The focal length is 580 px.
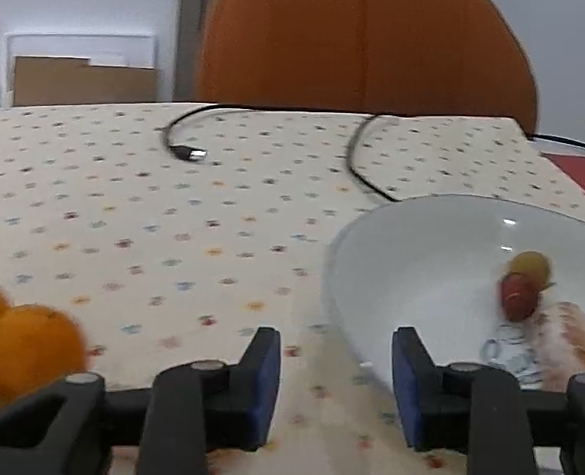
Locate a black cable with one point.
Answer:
[189,152]

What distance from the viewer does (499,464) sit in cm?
7.0

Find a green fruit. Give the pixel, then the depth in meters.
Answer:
[529, 265], 0.300 meters

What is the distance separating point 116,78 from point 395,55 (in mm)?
1099

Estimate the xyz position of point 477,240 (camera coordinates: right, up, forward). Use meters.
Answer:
(0.109, -0.003, 0.327)

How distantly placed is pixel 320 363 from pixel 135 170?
0.219 meters

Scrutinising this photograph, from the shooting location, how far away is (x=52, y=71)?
153.8cm

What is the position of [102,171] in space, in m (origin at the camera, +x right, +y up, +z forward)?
(-0.137, 0.046, 0.397)

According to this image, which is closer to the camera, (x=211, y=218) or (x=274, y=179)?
(x=211, y=218)

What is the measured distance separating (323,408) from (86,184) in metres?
0.235

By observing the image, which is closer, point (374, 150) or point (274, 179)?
point (274, 179)

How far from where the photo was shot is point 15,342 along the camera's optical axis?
0.200 meters

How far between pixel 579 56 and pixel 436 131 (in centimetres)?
89.9

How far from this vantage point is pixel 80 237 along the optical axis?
12.71 inches

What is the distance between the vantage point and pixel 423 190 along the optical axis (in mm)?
418

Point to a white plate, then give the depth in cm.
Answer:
(345,261), 27.0 cm

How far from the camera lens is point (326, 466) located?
210 millimetres

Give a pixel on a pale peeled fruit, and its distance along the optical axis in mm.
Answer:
(565, 346), 243 mm

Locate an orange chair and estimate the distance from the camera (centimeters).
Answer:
(361,36), 70.8 centimeters

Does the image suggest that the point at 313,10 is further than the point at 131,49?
No

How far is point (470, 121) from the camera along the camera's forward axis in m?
0.566

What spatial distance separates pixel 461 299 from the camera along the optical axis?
301mm
